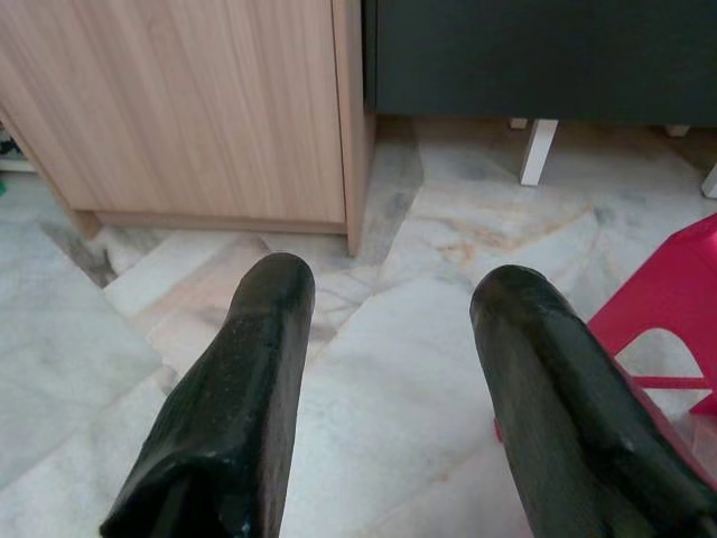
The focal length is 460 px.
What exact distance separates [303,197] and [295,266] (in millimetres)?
727

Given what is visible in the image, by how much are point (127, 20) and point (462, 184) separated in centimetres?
72.5

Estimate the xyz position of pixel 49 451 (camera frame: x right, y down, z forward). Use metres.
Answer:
(-0.469, 0.267, 0.670)

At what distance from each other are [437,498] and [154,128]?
2.316 ft

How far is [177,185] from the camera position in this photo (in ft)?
2.676

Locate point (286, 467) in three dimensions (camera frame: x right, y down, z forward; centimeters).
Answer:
(-1.4, 3.4, 7.8)

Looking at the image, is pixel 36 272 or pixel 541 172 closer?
pixel 36 272

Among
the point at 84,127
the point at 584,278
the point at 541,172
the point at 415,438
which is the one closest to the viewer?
the point at 415,438

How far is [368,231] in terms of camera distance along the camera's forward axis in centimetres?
96.0

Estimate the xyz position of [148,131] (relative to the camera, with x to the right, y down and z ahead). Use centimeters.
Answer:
(-35.4, -22.8, 73.6)

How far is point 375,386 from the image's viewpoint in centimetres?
72.8

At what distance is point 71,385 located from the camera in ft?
2.420

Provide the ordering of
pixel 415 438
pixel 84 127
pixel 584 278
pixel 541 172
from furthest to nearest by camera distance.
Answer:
pixel 541 172 > pixel 584 278 > pixel 84 127 > pixel 415 438

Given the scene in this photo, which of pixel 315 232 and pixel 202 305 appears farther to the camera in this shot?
pixel 315 232

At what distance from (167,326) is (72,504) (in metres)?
0.293

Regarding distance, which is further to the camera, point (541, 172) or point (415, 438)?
point (541, 172)

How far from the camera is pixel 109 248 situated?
93.1cm

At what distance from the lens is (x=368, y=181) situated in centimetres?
100.9

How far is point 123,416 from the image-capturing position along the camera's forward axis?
0.701 meters

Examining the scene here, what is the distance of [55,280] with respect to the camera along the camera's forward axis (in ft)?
2.883

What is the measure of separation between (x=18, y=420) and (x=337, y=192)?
0.622 meters

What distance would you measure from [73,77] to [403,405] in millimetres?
706

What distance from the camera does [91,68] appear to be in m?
0.661
